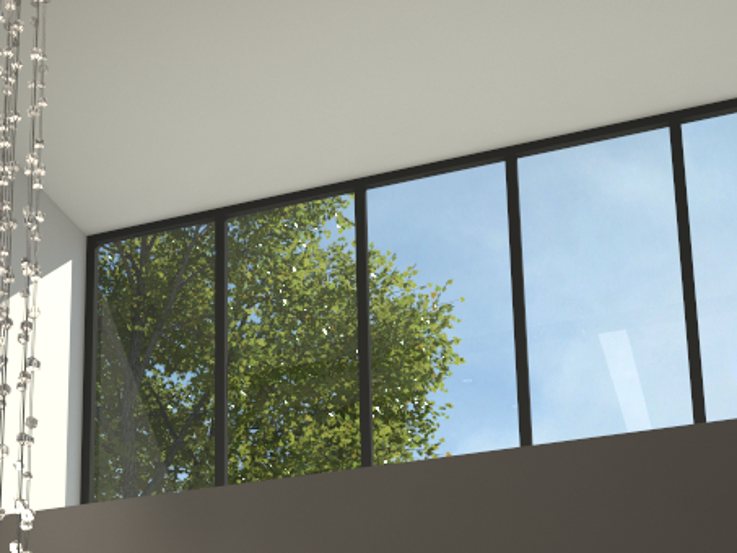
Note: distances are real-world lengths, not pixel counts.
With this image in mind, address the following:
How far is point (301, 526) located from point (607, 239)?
3.33m

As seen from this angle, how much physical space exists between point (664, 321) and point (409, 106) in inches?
69.5

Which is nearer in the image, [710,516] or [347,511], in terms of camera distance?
[710,516]

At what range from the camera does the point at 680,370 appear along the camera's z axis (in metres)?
7.58

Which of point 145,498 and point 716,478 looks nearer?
point 716,478

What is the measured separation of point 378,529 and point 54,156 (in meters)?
3.90

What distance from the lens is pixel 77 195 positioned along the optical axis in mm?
8587

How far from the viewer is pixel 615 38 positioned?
300 inches

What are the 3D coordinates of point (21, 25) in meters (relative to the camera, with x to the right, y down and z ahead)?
(-1.10, -0.78, 4.66)

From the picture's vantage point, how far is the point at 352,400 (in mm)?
8017

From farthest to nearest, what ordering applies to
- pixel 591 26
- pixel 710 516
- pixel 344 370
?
pixel 344 370, pixel 591 26, pixel 710 516

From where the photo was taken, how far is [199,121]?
7999 mm

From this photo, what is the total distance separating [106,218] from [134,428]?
1347 millimetres

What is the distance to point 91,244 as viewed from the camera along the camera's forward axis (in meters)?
8.97

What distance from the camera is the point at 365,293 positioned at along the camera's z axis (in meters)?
8.27

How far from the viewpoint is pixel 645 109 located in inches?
322

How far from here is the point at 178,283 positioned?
8.69m

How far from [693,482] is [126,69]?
3938 mm

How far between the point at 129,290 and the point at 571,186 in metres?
2.66

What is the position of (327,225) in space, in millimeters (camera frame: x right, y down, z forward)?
(-245, -283, 8562)

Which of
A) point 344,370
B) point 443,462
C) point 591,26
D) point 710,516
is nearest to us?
point 710,516

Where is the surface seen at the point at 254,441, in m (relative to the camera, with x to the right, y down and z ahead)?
(-0.64, 0.92, 8.08)

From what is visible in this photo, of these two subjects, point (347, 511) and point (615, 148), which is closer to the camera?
point (347, 511)
